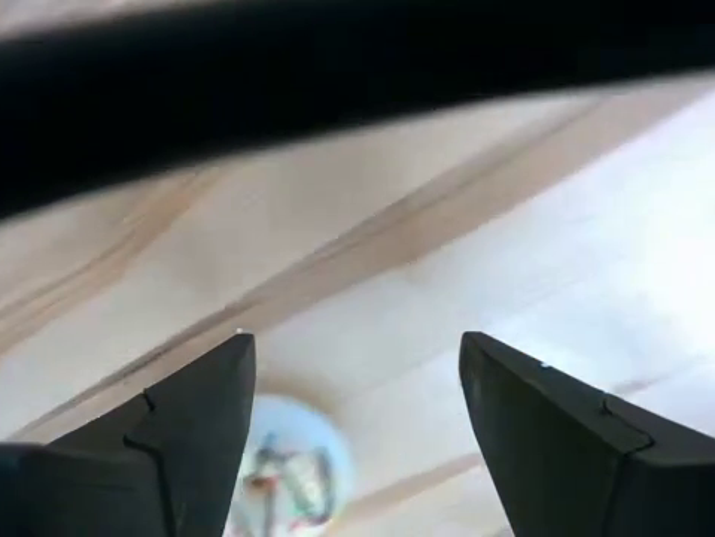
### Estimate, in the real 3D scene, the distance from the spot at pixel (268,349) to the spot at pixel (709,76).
0.119 m

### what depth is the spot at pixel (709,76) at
0.109 m

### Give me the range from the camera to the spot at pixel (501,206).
0.118 m

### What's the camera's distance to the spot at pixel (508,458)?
0.087 m

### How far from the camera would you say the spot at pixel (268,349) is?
0.130 m

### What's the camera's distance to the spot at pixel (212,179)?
0.108 m

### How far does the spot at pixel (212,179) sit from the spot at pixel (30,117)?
0.041 m

